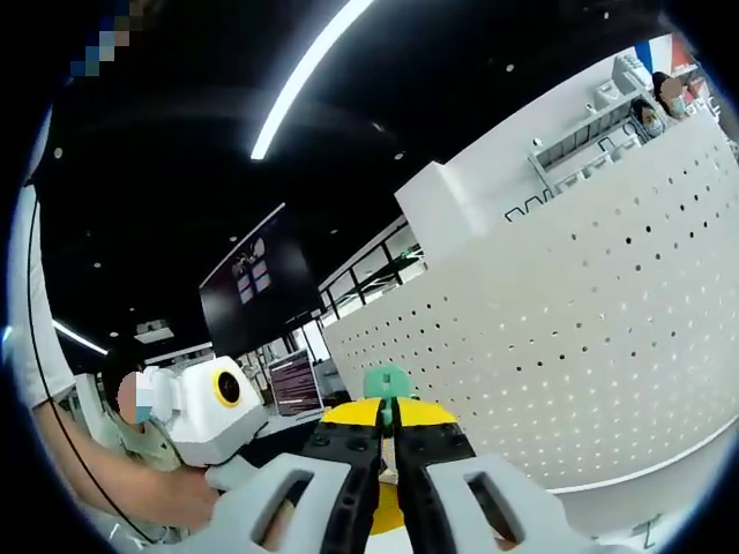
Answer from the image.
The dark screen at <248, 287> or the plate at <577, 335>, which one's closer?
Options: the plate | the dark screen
the plate
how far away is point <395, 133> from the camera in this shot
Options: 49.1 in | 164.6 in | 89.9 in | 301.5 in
89.9 in
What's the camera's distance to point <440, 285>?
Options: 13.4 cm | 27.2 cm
27.2 cm
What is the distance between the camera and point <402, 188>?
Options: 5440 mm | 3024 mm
3024 mm
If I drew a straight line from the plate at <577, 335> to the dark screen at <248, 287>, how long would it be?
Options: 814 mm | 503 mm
814 mm
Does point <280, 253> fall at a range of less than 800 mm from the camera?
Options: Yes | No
Yes
